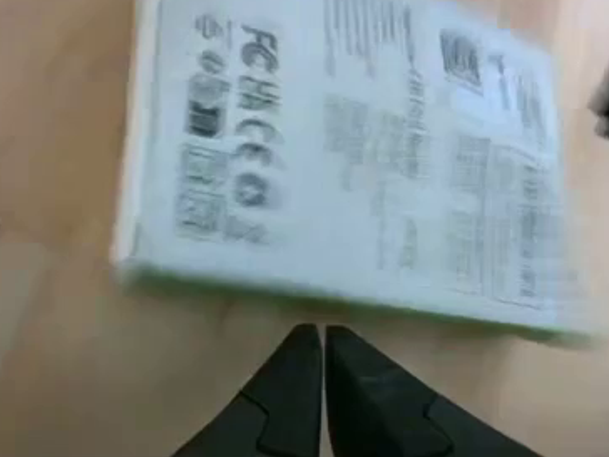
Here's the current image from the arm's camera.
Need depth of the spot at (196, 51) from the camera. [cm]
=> ~10.4 cm
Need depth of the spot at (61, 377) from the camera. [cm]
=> ~9.0 cm
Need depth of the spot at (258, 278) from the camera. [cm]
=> ~10.2 cm
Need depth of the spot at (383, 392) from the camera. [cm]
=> ~7.5 cm
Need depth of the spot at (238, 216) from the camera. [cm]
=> ~10.1 cm
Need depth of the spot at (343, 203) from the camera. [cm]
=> ~11.3 cm
